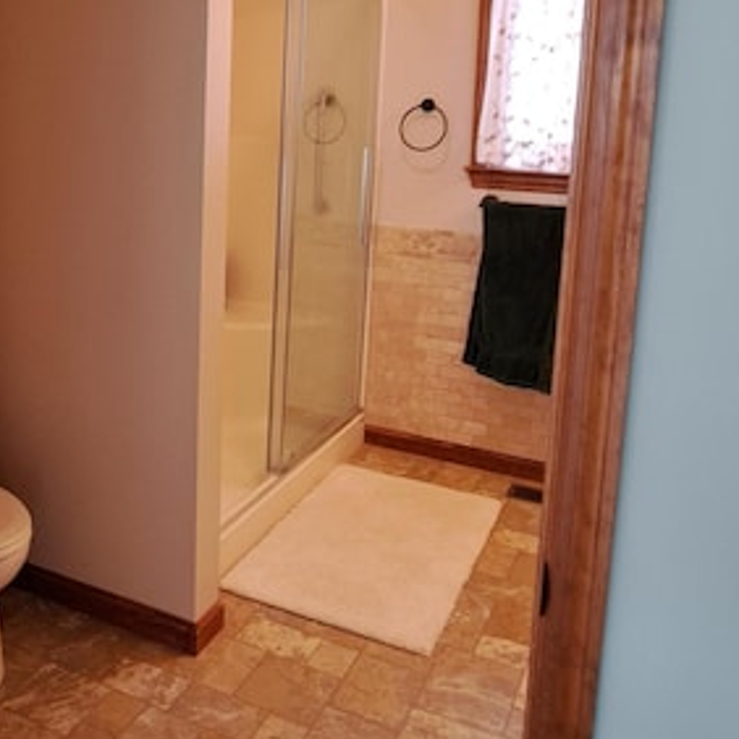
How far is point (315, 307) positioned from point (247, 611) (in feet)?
3.86

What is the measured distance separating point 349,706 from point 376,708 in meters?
0.06

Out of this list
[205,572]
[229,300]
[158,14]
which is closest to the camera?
[158,14]

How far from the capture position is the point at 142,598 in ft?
7.97

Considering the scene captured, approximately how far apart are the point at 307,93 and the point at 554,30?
96 centimetres

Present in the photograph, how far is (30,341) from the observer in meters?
2.36

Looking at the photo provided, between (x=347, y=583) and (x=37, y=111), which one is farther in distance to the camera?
(x=347, y=583)

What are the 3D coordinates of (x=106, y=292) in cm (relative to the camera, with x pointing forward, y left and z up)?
(223, 72, 21)

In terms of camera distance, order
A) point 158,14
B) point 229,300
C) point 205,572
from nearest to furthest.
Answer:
point 158,14 → point 205,572 → point 229,300

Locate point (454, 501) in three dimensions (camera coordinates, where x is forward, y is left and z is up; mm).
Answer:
(3435, -280, -459)

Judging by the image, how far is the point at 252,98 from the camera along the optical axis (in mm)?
2985

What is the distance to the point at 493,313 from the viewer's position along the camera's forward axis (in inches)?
135

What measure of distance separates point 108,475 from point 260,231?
3.89 feet

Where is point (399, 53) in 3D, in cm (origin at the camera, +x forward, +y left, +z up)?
(341, -12, 130)

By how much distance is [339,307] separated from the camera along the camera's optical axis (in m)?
3.54

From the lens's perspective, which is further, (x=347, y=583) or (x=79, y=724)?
(x=347, y=583)

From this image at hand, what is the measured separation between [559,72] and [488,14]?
0.35 meters

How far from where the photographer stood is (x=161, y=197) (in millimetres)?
2088

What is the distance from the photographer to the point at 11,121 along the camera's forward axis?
7.14 ft

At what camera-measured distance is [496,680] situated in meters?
2.49

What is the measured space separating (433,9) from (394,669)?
237cm

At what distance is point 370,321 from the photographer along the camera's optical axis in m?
3.77
